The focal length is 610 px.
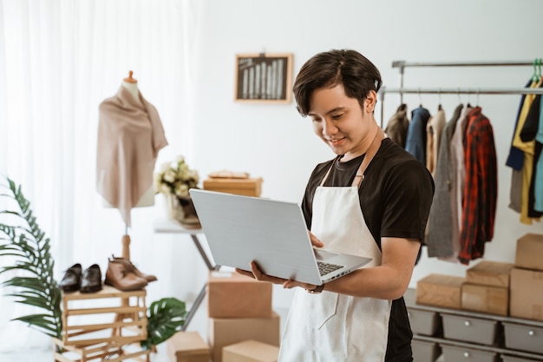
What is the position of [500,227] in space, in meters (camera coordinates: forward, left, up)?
(3.69, -1.38, -0.28)

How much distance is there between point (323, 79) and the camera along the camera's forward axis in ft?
4.20

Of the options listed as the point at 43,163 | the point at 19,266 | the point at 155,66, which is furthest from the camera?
the point at 155,66

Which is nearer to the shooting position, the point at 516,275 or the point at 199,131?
the point at 516,275

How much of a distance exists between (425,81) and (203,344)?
2.12m

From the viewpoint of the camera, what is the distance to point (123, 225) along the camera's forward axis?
411 centimetres

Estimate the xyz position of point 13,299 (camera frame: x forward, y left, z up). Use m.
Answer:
(3.36, 1.42, -0.65)

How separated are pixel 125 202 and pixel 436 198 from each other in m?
1.63

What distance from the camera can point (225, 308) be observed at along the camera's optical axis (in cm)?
320

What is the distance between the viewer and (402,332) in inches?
54.1

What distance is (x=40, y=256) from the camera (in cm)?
285

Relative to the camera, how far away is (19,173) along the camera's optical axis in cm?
334

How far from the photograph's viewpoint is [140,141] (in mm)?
3352

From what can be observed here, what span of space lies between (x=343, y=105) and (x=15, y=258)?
2697 mm

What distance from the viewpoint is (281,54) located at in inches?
166

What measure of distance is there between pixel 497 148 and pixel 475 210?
92cm

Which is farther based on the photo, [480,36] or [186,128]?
[186,128]

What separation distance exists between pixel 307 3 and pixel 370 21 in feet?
1.51

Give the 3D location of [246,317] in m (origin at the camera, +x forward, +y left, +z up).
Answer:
(3.22, 0.13, -0.72)

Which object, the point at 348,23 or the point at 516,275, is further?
the point at 348,23

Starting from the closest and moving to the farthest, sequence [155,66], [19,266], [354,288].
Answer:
[354,288] → [19,266] → [155,66]

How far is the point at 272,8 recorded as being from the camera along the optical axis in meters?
4.24

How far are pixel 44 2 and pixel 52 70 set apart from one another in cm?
37
